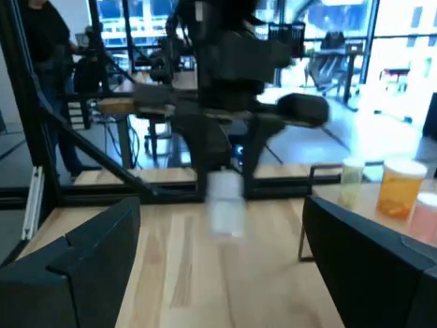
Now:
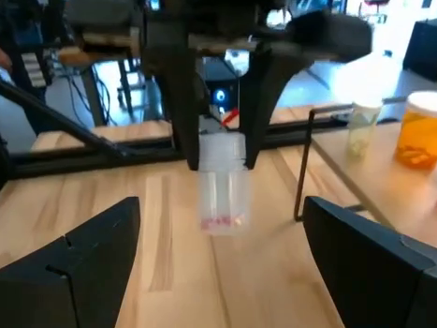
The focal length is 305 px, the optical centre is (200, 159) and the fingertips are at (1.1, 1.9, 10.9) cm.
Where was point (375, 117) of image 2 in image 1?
[359, 175]
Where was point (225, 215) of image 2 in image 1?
[226, 233]
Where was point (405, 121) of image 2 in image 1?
[383, 179]
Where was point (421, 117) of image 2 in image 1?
[395, 177]
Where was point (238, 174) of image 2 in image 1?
[237, 202]
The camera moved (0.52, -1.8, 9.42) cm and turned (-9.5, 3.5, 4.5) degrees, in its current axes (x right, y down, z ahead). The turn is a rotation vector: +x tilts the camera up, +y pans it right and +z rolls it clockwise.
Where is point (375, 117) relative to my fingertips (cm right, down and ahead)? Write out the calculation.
Match in image 1: (359, 175)
Lens distortion: small
With the camera's turn undone = (359, 175) rotated by (9.5, -3.5, -4.5) degrees = (336, 113)
Parallax in x = 336 - 375 = -39 px
Pixels from centre = 336 - 200 = 136 px
Depth = (focal length * move right - pixels from centre * move ahead) / parallax = (305 * 0.52 - 136 * 9.42) / (-39) = (158.6 - 1281.12) / (-39) = -1122.52 / (-39) = 28.8 cm
Right of the camera: about 16.8 cm
Down from the camera: about -4.0 cm
Offset = (right, down, depth) - fingertips = (16.8, -4.0, 28.8) - (1.1, 1.9, 10.9) = (15.7, -5.9, 17.9) cm
If I closed now, would that point be between the fingertips? no
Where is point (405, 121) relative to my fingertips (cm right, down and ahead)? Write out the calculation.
Match in image 1: (383, 179)
Lens distortion: small
With the camera's turn undone = (383, 179) rotated by (9.5, -3.5, -4.5) degrees = (359, 115)
Parallax in x = 359 - 405 = -46 px
Pixels from centre = 359 - 200 = 159 px
Depth = (focal length * move right - pixels from centre * move ahead) / parallax = (305 * 0.52 - 159 * 9.42) / (-46) = (158.6 - 1497.78) / (-46) = -1339.18 / (-46) = 29.1 cm
Right of the camera: about 19.9 cm
Down from the camera: about -3.7 cm
Offset = (right, down, depth) - fingertips = (19.9, -3.7, 29.1) - (1.1, 1.9, 10.9) = (18.8, -5.6, 18.2) cm
If I closed now, would that point be between the fingertips? no
